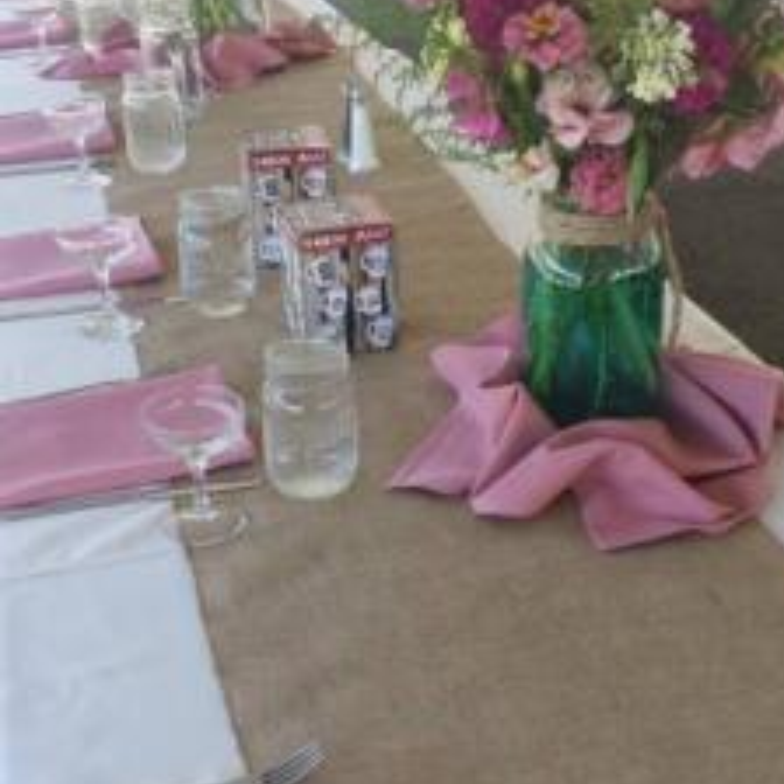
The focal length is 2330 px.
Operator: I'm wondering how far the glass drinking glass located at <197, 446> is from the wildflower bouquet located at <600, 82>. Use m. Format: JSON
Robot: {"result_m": 0.39}
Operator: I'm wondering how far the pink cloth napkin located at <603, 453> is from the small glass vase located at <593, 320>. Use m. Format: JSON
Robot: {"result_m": 0.10}
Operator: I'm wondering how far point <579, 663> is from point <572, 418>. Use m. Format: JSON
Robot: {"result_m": 0.26}
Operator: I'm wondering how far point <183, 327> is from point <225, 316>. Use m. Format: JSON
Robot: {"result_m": 0.04}
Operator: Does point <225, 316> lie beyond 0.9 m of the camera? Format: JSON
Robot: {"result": true}
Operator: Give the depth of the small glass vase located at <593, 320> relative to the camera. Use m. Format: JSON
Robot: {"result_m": 1.68}
